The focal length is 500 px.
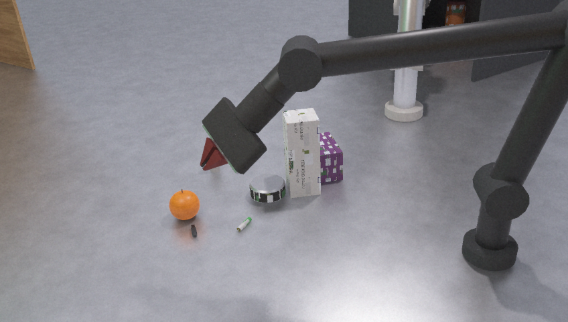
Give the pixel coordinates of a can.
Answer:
(267, 188)

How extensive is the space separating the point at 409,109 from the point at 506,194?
696 mm

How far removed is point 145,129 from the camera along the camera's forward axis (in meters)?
1.574

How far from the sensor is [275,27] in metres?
2.625

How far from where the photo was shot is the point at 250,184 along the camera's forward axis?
1.181 metres

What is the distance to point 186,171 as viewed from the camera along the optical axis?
1.324m

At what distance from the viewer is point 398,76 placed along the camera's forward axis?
4.892 ft

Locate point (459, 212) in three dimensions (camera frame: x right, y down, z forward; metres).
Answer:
(0.384, 0.113, 1.100)

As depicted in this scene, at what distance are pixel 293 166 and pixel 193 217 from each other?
0.253m

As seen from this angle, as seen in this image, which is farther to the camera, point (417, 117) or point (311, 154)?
point (417, 117)

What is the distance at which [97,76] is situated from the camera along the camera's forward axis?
206.0 cm

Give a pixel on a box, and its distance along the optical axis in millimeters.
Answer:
[302,152], 1132 millimeters

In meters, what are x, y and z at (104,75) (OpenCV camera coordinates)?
(-0.737, -0.350, 2.063)

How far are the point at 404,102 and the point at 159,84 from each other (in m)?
0.942

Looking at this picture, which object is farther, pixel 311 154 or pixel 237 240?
pixel 311 154

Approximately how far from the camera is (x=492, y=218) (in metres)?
0.902

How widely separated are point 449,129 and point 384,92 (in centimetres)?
34.3

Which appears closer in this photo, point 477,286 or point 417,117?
point 477,286

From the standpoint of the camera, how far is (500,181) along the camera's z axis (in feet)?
2.842
